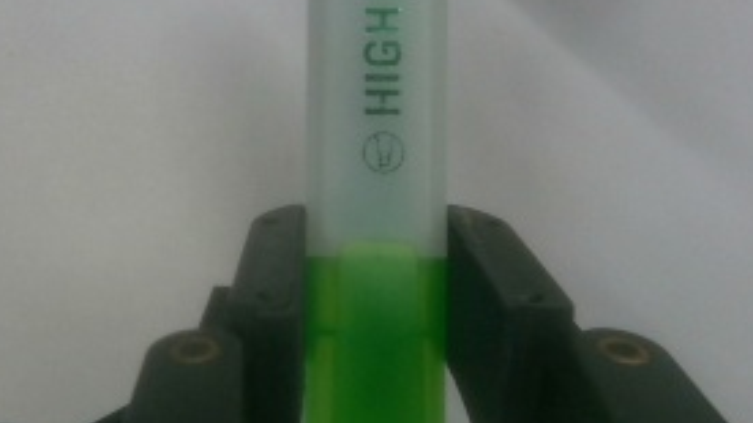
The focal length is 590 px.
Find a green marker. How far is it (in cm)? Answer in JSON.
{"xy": [375, 203], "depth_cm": 8.4}
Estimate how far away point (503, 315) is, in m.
0.072
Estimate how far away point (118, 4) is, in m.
0.186
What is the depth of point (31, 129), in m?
0.171
